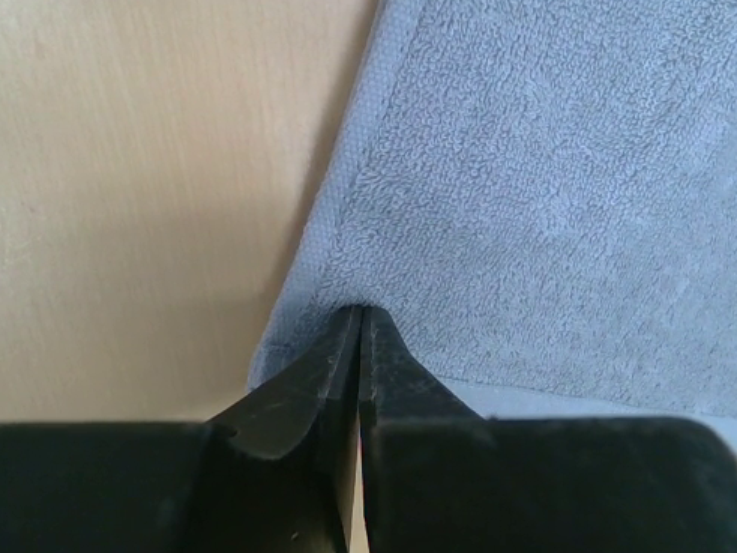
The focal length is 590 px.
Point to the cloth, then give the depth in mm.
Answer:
(605, 140), 143 mm

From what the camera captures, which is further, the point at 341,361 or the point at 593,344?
the point at 593,344

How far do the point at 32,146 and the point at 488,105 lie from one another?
3.78 inches

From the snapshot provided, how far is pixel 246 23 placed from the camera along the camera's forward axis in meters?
0.12

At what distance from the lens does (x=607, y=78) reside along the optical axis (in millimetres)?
135

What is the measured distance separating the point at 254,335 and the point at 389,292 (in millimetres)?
35

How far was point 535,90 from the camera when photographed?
0.436 ft

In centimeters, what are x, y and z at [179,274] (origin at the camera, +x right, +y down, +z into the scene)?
(-4.3, -0.1, 13.5)

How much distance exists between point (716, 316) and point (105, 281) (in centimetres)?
17.3

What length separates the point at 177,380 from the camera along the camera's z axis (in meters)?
0.15

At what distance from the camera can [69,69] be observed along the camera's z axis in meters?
0.11

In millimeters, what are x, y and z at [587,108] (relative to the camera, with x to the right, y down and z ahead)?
(53, -40, 138)

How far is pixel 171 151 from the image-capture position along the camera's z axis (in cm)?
12.3

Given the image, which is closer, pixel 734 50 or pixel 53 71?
pixel 53 71

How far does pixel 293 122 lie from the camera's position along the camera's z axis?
12.7 centimetres

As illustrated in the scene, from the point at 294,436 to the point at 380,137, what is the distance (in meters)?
0.08

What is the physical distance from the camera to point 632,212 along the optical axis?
154mm

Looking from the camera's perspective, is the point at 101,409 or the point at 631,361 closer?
the point at 101,409
